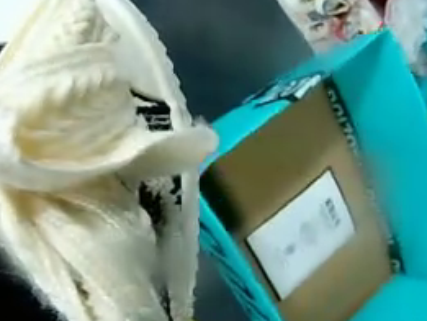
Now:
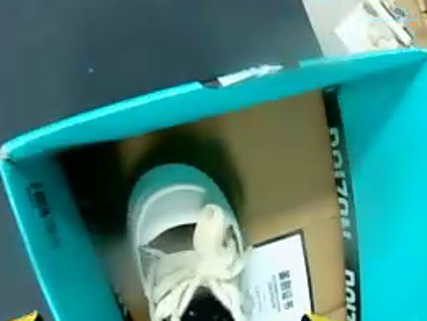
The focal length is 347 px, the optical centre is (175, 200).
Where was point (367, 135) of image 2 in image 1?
[358, 89]
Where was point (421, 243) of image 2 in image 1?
[414, 149]
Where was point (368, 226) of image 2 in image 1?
[374, 149]
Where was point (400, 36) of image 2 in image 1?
out of view
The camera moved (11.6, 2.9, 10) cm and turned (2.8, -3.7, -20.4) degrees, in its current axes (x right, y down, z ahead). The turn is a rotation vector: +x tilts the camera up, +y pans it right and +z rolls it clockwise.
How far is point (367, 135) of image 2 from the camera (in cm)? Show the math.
Same point in image 1: (358, 89)
Lens distortion: too large to triangulate
Depth by eye ≈ 27.7 cm
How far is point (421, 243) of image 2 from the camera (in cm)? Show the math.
Same point in image 1: (414, 149)
Lens distortion: too large to triangulate
Depth by eye ≈ 24.1 cm
